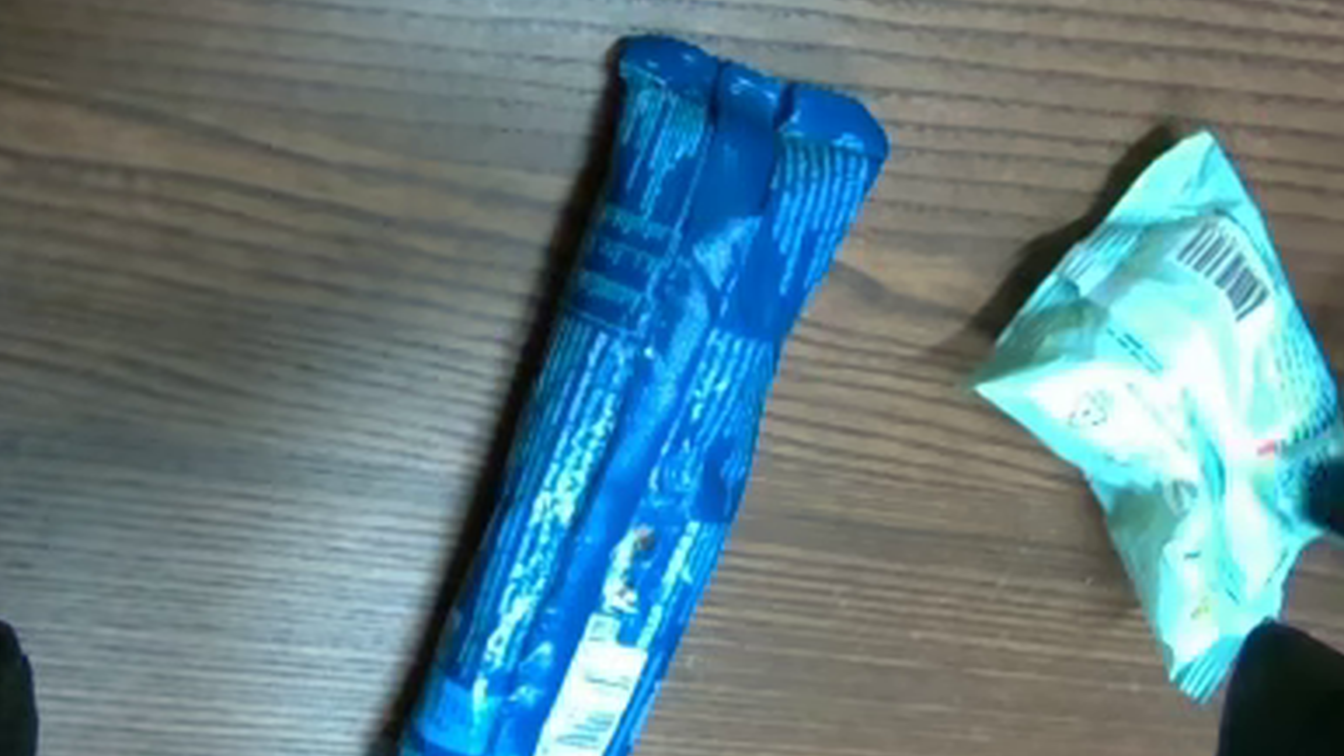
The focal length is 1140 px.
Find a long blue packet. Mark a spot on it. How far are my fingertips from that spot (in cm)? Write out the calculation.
Where the fingertips would meet: pixel (601, 688), depth: about 9.5 cm
Long blue packet: pixel (750, 151), depth: about 23.6 cm
Ahead = object depth - fingertip depth = 23.6 - 9.5 = 14.1 cm
Right of the fingertips: about 3.0 cm
Down from the fingertips: about -6.2 cm
Distance = sqrt(ahead^2 + right^2 + down^2) = sqrt(14.1^2 + 3.0^2 + (-6.2)^2) = 15.7 cm
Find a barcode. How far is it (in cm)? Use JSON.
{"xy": [1213, 256], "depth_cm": 27.1}
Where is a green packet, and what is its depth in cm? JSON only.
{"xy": [1157, 371], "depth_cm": 26.7}
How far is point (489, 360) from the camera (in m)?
0.26
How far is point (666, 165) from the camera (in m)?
0.23
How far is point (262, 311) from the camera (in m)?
0.24
